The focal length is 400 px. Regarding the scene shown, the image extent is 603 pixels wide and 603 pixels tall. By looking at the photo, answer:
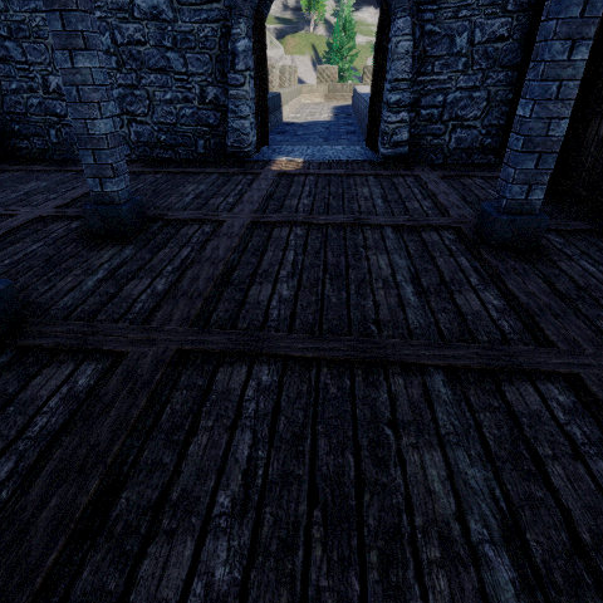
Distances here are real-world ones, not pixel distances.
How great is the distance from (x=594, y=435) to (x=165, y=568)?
2.29 meters

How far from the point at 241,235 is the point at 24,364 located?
2810 millimetres

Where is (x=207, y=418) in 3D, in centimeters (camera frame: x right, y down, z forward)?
(-55, 68, 227)

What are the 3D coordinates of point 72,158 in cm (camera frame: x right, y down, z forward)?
(-550, -338, 947)

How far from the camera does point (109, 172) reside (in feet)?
14.9

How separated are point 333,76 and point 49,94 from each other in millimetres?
21957

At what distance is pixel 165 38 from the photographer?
8219mm

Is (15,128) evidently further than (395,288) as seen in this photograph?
Yes

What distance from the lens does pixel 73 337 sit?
9.55 ft

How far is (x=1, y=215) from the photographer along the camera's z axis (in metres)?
5.58

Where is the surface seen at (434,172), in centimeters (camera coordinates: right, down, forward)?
(251, -245, 799)

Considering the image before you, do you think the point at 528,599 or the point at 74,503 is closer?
the point at 528,599

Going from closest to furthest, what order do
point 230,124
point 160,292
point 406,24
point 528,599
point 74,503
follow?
point 528,599, point 74,503, point 160,292, point 406,24, point 230,124

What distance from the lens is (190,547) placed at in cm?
163

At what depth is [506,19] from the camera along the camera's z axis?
7.80 m

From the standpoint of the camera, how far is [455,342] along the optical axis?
3.01 m

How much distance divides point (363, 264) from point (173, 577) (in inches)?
129

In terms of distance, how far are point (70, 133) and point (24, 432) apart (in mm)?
9250

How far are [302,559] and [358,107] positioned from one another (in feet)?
54.6

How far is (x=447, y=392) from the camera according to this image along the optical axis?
99.5 inches

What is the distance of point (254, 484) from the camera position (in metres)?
1.91

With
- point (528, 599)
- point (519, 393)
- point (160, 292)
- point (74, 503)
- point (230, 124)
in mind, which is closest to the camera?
point (528, 599)
